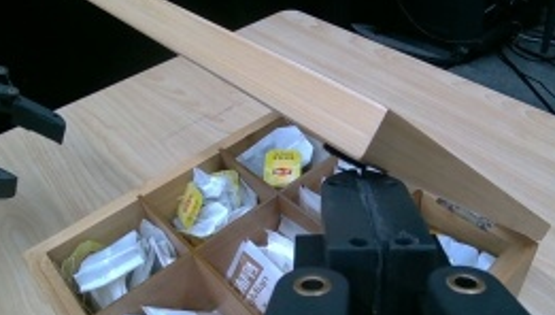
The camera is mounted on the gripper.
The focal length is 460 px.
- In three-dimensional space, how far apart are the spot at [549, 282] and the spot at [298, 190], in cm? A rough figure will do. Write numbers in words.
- Twenty centimetres.
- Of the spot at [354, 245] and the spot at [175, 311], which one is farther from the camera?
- The spot at [175, 311].
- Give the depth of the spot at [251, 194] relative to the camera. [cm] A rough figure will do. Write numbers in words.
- Thirty-five centimetres.
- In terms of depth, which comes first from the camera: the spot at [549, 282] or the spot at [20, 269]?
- The spot at [549, 282].
